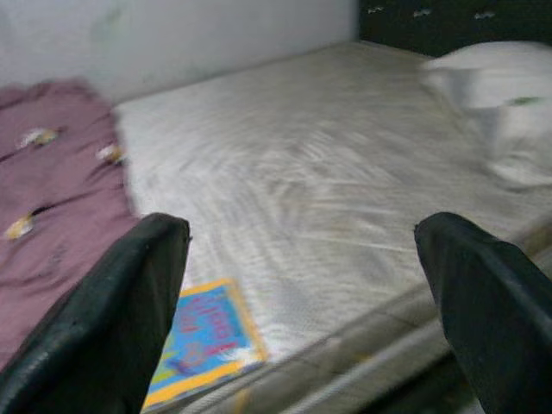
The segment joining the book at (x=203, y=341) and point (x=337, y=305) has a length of 20 centimetres.
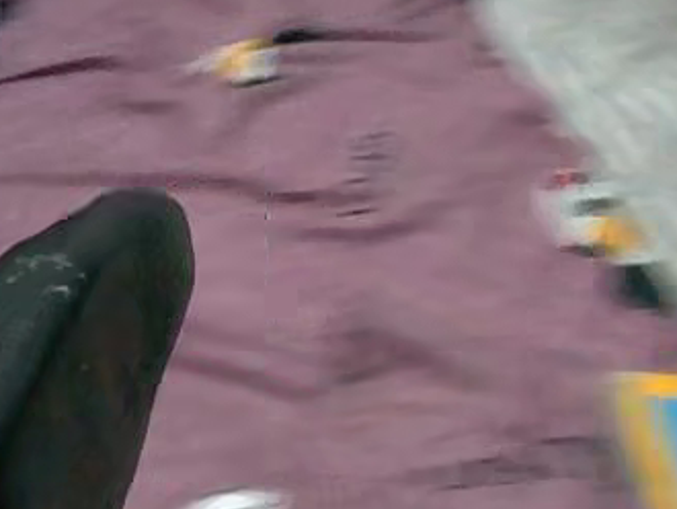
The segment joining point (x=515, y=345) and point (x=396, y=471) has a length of 11 centimetres.
